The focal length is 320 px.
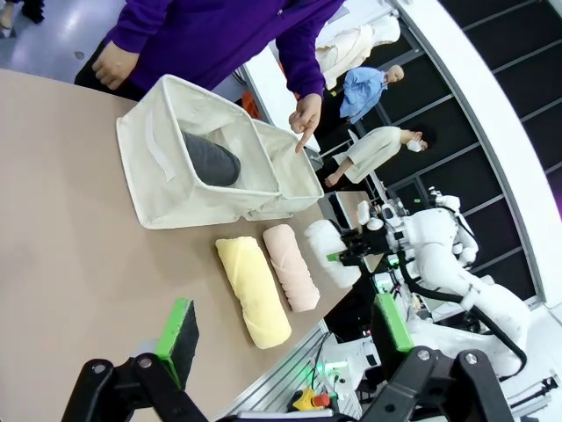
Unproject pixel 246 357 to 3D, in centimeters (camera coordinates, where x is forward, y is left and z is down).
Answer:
(54.7, 6.2, 26.0)

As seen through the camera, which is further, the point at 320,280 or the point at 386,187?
the point at 386,187

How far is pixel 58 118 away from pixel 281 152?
68.6 centimetres

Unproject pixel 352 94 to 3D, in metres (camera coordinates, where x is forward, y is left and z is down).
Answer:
(2.584, -0.629, -1.055)

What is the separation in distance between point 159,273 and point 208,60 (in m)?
0.458

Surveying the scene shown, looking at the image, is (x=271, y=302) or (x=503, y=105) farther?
(x=503, y=105)

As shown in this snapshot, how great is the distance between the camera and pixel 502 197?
3240mm

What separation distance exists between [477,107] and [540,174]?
112.3 centimetres

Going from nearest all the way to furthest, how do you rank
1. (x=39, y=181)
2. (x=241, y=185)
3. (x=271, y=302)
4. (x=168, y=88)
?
(x=39, y=181)
(x=168, y=88)
(x=271, y=302)
(x=241, y=185)

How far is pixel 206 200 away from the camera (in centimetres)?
49.2

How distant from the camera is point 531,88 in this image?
2.749m

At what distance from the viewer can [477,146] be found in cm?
335.6

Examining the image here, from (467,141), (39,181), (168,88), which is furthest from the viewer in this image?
(467,141)

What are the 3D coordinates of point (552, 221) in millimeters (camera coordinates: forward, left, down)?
(2785, -3237, 57)

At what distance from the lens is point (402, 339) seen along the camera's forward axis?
0.105m

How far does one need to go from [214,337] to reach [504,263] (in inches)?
159.18

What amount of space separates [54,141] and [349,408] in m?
1.210

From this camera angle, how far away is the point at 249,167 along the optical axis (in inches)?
27.47

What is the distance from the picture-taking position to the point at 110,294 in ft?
1.236

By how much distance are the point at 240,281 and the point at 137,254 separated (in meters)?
0.202

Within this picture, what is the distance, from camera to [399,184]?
393.7 cm

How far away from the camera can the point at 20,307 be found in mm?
259

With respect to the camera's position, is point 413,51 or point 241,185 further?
point 413,51
